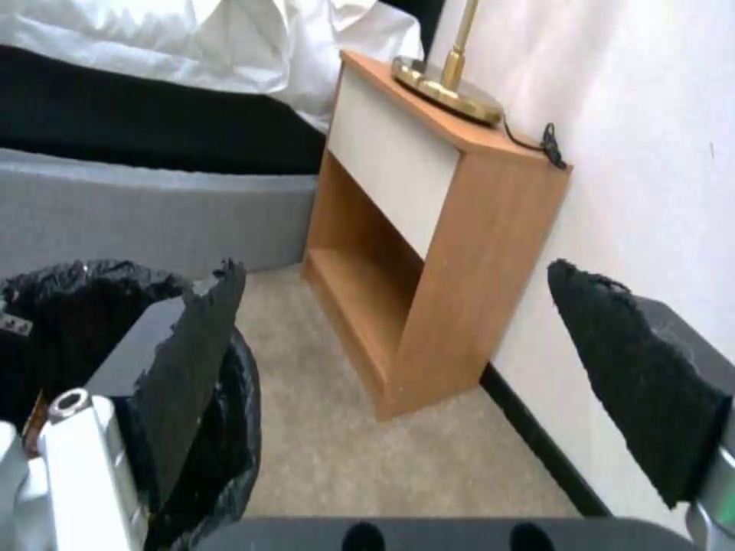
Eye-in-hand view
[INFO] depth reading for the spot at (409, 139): 636 millimeters
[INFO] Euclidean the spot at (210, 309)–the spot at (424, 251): 545 millimeters
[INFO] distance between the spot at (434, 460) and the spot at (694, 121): 617 millimeters
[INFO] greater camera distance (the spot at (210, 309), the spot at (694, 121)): the spot at (694, 121)
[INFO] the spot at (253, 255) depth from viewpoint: 902 millimeters
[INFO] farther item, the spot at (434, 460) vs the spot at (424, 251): the spot at (434, 460)
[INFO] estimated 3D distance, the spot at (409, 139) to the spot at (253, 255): 459 millimeters
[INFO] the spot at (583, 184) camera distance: 734 millimeters
